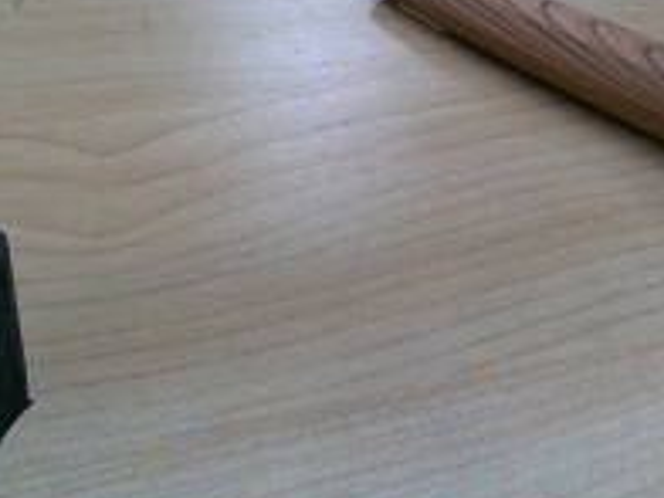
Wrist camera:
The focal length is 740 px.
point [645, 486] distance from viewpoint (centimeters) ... 12.5
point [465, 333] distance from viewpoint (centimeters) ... 14.2
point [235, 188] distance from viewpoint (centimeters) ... 16.2
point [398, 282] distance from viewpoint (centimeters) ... 14.9
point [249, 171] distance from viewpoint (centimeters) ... 16.6
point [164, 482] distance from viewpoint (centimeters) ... 11.8
